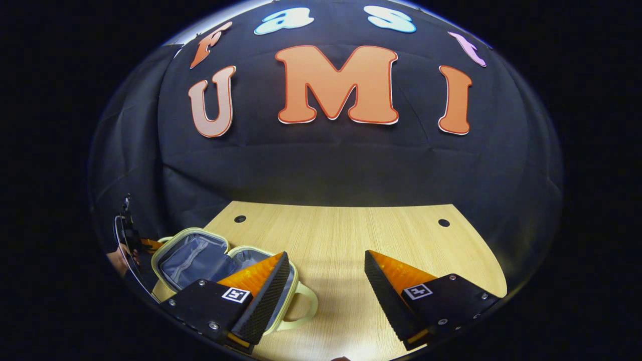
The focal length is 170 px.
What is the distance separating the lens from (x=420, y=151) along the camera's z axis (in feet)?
1.454

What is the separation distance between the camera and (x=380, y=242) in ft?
1.489

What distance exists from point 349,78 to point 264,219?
59.9 cm

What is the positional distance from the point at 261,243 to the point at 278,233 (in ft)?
0.240

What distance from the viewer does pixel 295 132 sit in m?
0.452

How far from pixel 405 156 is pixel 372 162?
0.362ft

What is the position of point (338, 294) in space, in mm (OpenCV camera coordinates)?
(36, 294, 299)

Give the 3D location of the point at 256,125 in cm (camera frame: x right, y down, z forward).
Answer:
(-21.0, -21.6, 44.5)

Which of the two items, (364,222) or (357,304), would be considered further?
(364,222)

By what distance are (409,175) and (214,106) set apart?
742mm

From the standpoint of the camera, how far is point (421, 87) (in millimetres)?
317

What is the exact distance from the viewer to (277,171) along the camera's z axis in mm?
545

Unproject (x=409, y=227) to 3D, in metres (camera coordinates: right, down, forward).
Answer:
(0.309, 0.170, 0.502)

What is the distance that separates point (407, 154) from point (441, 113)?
0.668ft

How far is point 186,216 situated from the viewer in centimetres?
63.9

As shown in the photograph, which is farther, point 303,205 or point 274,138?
point 303,205

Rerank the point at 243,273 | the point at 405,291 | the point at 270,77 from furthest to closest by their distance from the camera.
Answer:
the point at 270,77, the point at 243,273, the point at 405,291

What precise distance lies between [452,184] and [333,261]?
56.4 centimetres

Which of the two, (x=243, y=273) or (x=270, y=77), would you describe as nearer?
(x=243, y=273)

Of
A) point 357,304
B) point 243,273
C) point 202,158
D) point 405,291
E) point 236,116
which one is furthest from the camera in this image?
point 202,158

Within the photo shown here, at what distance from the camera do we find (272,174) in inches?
21.74

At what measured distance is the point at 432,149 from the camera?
0.431 m

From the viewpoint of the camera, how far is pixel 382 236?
0.477 metres
